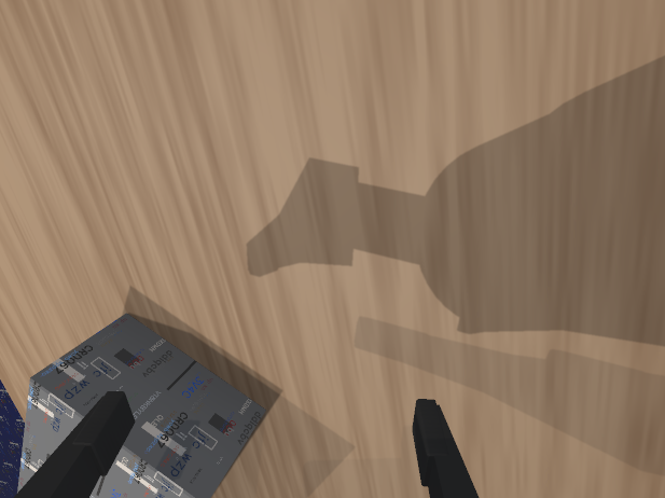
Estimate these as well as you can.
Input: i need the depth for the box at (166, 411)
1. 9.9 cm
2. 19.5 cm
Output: 2
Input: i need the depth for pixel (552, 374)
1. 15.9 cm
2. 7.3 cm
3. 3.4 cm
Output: 1
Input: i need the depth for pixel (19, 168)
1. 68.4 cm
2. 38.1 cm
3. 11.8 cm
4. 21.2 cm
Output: 4
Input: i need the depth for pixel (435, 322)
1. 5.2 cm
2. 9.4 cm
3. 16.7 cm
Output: 3
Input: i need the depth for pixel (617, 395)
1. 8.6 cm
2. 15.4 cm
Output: 2
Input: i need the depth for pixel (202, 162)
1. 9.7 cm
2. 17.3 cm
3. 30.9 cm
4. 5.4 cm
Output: 2
